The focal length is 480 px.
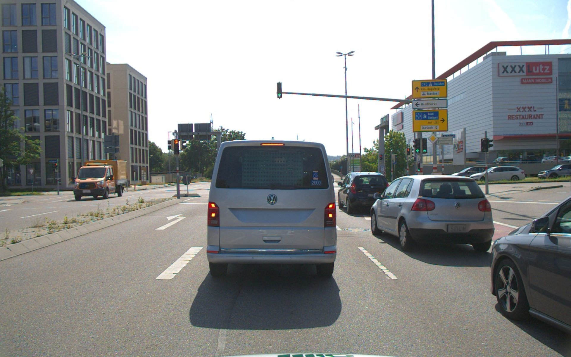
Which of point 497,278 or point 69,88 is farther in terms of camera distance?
point 69,88

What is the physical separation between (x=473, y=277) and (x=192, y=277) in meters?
4.17

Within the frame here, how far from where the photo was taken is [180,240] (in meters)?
10.8

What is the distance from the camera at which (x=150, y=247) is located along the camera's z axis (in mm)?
9931

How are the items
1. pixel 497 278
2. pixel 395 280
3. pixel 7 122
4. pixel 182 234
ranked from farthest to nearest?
1. pixel 7 122
2. pixel 182 234
3. pixel 395 280
4. pixel 497 278

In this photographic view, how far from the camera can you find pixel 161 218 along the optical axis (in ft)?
52.7

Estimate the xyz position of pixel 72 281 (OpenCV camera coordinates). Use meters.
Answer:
(-3.09, 1.43, 6.81)

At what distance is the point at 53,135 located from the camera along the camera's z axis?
2641 inches

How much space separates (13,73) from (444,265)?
242 ft

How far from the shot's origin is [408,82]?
27344 mm

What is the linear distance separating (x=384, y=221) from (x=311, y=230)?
5188 millimetres

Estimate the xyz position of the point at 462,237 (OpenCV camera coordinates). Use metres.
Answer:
(3.22, 1.10, 8.95)

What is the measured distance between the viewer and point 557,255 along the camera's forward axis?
433 centimetres

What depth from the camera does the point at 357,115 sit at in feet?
246

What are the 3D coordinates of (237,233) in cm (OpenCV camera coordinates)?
(-70, 74, 641)

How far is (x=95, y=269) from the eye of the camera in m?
7.68

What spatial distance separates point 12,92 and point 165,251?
6947cm

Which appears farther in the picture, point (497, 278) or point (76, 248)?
point (76, 248)

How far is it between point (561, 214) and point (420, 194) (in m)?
4.81

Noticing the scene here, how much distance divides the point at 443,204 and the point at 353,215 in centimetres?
820

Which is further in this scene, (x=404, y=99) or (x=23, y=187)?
(x=23, y=187)

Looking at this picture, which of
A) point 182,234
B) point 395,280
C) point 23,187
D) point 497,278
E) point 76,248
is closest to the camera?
point 497,278

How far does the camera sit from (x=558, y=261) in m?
4.26
